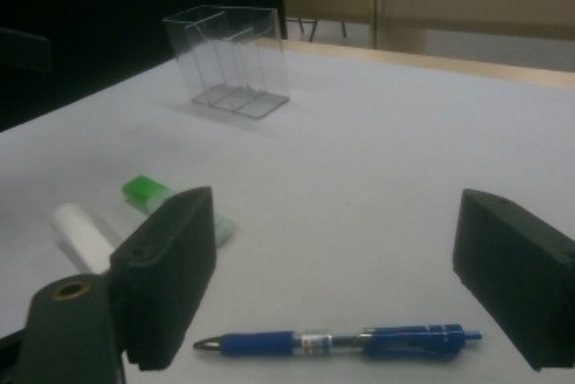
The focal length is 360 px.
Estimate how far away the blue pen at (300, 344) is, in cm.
18.5
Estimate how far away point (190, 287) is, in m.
0.083
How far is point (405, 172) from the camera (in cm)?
29.8
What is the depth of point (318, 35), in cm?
274.8
